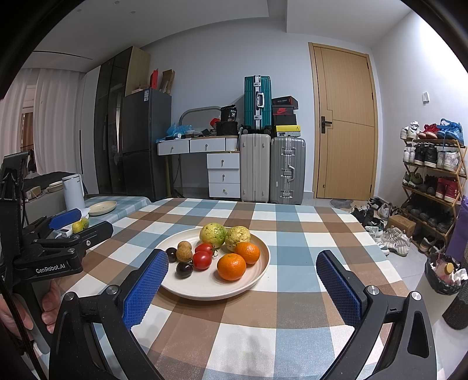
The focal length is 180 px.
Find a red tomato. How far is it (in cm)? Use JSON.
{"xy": [202, 259], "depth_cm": 27.1}
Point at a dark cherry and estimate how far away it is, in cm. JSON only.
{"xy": [184, 269], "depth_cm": 25.0}
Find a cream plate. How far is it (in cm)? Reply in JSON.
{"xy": [204, 285], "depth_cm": 23.9}
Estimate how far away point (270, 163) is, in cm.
181.2
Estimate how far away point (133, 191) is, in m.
2.381
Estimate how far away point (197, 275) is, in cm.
26.2
